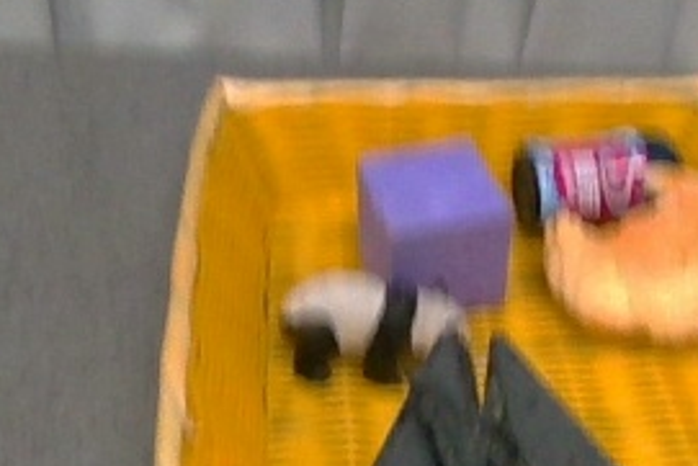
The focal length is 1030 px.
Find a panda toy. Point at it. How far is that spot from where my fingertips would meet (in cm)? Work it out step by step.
Where the fingertips would meet: at (465, 372), depth ≈ 10.2 cm
Panda toy: at (349, 312), depth ≈ 43.4 cm
Forward = object depth − fingertip depth = 43.4 − 10.2 = 33.2 cm
Right of the fingertips ≈ -1.6 cm
Down from the fingertips ≈ 3.5 cm
Distance = √(forward² + right² + down²) = √(33.2² + (-1.6)² + 3.5²) = 33.4 cm
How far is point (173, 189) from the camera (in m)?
0.569
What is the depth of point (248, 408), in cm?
41.5
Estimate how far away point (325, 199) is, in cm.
56.1
